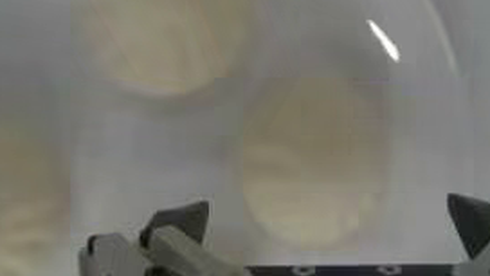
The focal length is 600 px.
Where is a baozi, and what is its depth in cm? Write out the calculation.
Location: (310, 159)
Endpoints: (315, 73), (315, 248)
Size in pixels = 248 - 73 = 175 px
Physical size ≈ 8.8 cm
Distance = focal length × physical size / size in pixels = 600 × 8.8 / 175 = 30.2 cm
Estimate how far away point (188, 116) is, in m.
0.282
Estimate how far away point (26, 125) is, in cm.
25.7
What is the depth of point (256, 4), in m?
0.291
